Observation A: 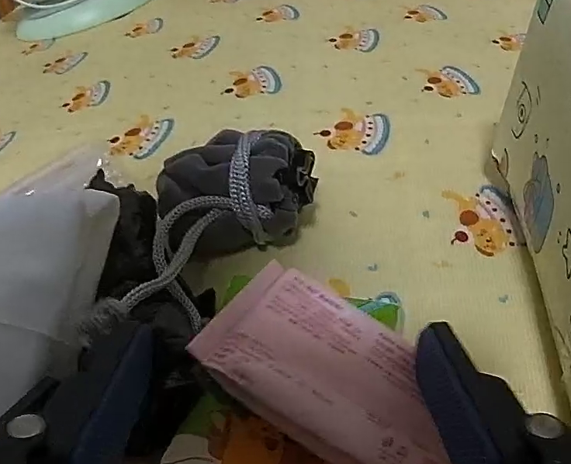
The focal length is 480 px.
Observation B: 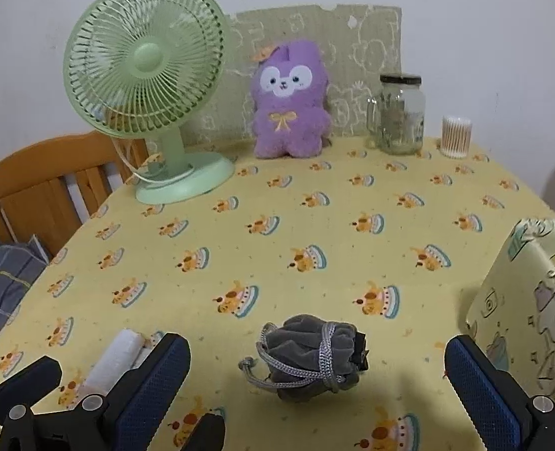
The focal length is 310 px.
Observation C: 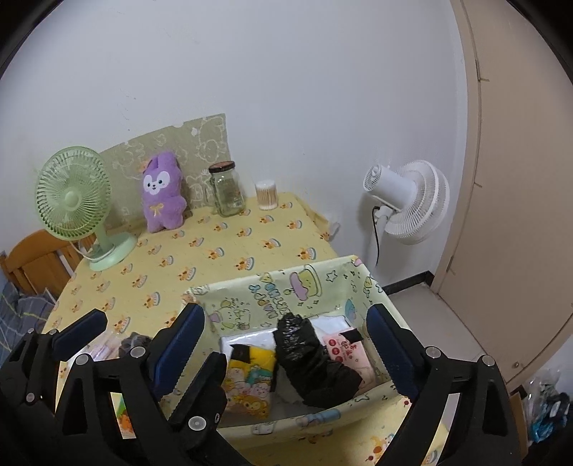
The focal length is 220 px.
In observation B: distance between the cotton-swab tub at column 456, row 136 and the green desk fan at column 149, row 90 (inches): 19
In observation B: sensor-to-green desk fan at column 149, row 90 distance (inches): 13
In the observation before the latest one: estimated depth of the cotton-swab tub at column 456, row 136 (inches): 18
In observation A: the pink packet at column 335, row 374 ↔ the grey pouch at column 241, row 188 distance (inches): 3
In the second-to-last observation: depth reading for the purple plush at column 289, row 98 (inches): 19
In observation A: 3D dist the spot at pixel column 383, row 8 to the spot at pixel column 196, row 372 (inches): 13
